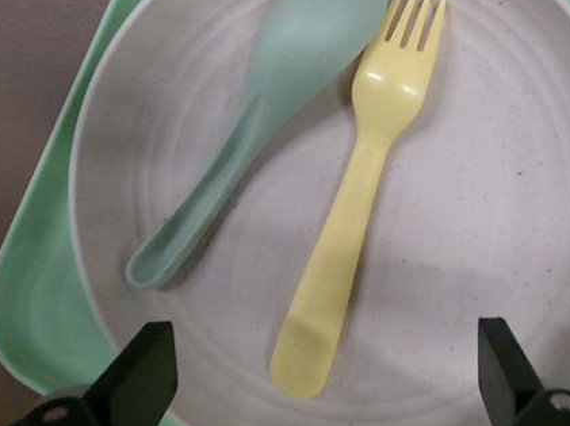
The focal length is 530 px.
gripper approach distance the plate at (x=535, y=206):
29 millimetres
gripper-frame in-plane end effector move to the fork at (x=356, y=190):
right 9 millimetres, then up 38 millimetres
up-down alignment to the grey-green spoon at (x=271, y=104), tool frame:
up 69 millimetres
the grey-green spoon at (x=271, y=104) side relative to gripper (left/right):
left
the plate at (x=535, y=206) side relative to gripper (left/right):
right
